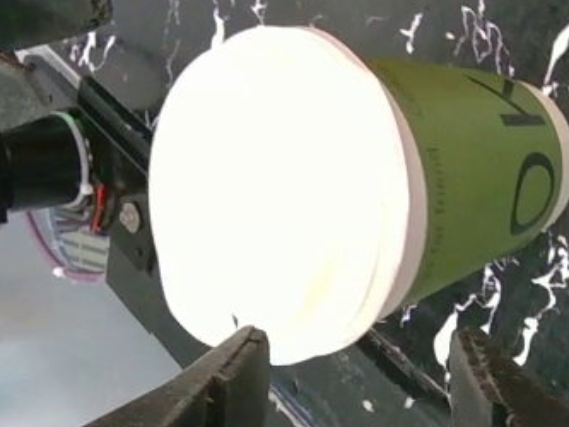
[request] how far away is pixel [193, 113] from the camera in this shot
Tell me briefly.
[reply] About 206 millimetres from the camera.
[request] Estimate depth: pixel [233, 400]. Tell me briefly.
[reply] Roughly 113 millimetres.
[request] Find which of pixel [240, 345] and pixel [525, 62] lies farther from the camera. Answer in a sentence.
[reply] Pixel [525, 62] lies farther out.
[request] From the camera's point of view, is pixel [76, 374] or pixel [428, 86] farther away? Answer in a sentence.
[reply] Pixel [76, 374] is further away.
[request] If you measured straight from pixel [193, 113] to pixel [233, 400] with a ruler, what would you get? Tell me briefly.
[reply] Best guess: 109 millimetres.
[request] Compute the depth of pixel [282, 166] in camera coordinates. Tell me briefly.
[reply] Around 181 millimetres.
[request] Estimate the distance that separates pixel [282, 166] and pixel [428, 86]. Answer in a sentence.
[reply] That's roughly 50 millimetres.
